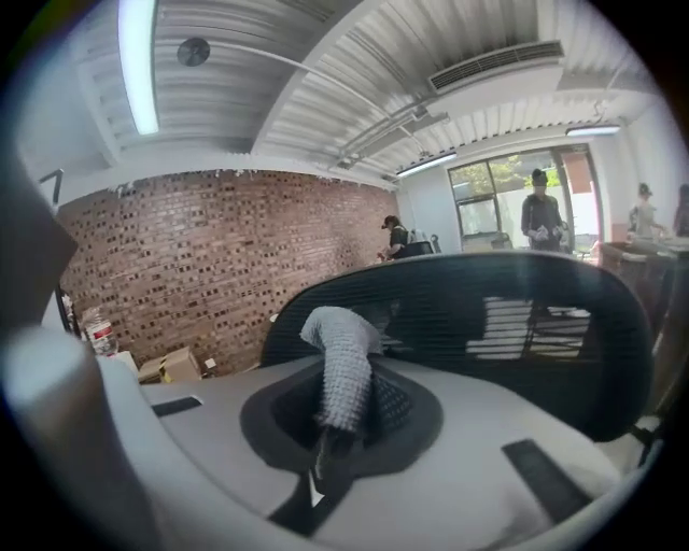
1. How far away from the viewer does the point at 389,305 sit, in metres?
0.12
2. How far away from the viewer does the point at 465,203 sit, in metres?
2.86
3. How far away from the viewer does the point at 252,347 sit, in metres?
1.54
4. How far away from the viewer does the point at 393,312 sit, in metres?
0.11
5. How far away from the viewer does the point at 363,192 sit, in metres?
2.88
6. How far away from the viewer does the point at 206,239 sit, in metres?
1.27
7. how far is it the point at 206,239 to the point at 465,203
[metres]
4.38
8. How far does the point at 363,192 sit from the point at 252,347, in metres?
3.02
